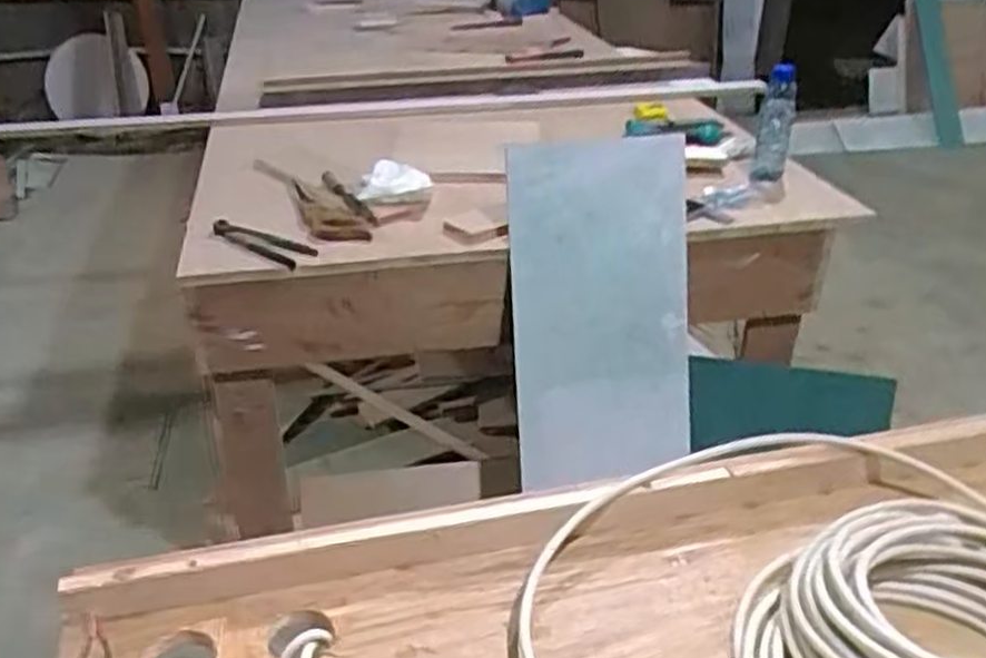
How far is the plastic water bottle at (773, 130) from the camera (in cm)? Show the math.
Endpoints: (787, 62), (763, 183)
True size ≈ 21.3 cm
Size in the image = √((787 - 763)² + (183 - 62)²) = 123 px
Focal length ≈ 870 px
Distance = focal length × true size / size in the image = 870 × 21.3 / 123 = 150.7 cm
